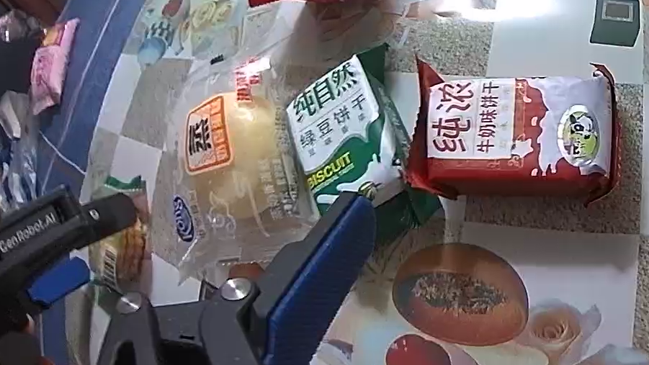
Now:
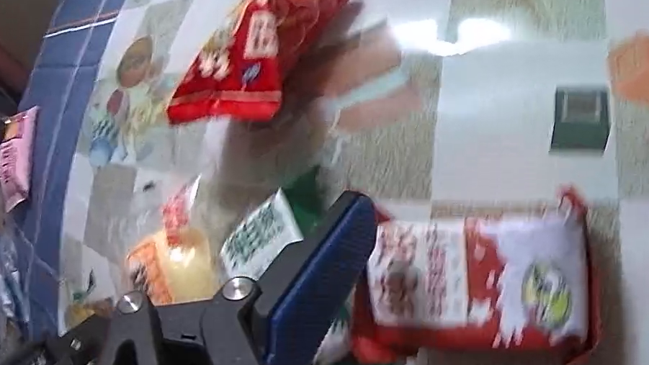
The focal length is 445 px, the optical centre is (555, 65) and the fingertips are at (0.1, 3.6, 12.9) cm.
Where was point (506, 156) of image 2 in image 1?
[552, 45]
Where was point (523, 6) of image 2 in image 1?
out of view
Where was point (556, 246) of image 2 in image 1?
[590, 98]
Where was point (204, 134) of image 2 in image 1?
[277, 20]
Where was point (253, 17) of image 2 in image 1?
out of view
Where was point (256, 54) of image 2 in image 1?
out of view
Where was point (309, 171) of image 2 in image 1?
[380, 47]
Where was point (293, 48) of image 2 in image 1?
out of view
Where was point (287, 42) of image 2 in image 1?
out of view
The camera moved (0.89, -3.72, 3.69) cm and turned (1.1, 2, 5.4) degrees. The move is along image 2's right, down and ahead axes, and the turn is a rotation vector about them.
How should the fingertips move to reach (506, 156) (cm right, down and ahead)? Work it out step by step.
Match in image 1: (552, 45)
Lens distortion: small
With the camera's turn undone = (552, 45) rotated by (-1.1, -2, -5.4) degrees = (535, 55)
Shift in y = 55 − 156 = -101 px
Pixels from centre = 55 − 65 = -10 px
Depth = (focal length × move down − pixels from centre × move ahead) ÷ shift = (445 × (-3.72) − (-10) × 3.69) ÷ (-101) = (-1655.4 − (-36.9)) ÷ (-101) = -1618.5 ÷ (-101) = 16.0 cm
Right of the camera = (x − centre x) × depth ÷ focal length = (506 − 555) × 16.0 ÷ 445 = -1.8 cm
Down from the camera = (y − centre y) × depth ÷ focal length = (156 − 65) × 16.0 ÷ 445 = 3.3 cm
Offset = (right, down, depth) − fingertips = (-1.8, 3.3, 16.0) − (0.1, 3.6, 12.9) = (-1.9, -0.3, 3.1) cm
If I closed now, would that point be between the fingertips? no
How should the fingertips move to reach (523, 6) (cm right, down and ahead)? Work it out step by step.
Match in image 1: out of view, so can't triangulate
Estimated depth ≈ 18.4 cm
Right of the camera = (x − centre x) × depth ÷ focal length = (523 − 555) × 18.4 ÷ 445 = -1.3 cm
Down from the camera = (y − centre y) × depth ÷ focal length = (6 − 65) × 18.4 ÷ 445 = -2.4 cm
Offset = (right, down, depth) − fingertips = (-1.3, -2.4, 18.4) − (0.1, 3.6, 12.9) = (-1.4, -6.0, 5.5) cm
If I closed now, would that point be between the fingertips? no
